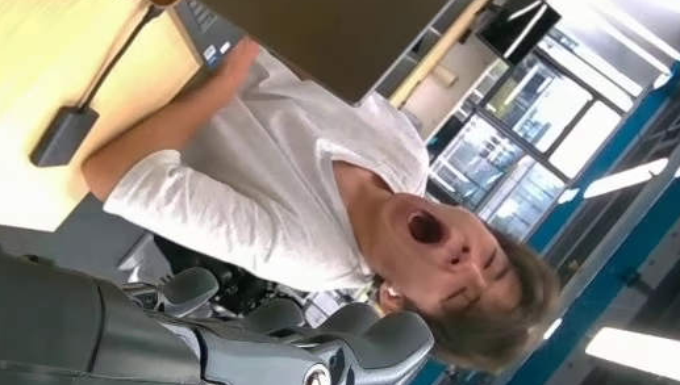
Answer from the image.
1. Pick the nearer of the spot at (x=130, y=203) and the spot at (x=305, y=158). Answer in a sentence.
Between the spot at (x=130, y=203) and the spot at (x=305, y=158), the one closer to the camera is the spot at (x=130, y=203).
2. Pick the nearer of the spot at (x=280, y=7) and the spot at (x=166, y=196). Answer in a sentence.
Between the spot at (x=280, y=7) and the spot at (x=166, y=196), the one closer to the camera is the spot at (x=280, y=7).
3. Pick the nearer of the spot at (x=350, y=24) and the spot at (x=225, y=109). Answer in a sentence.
Between the spot at (x=350, y=24) and the spot at (x=225, y=109), the one closer to the camera is the spot at (x=350, y=24).
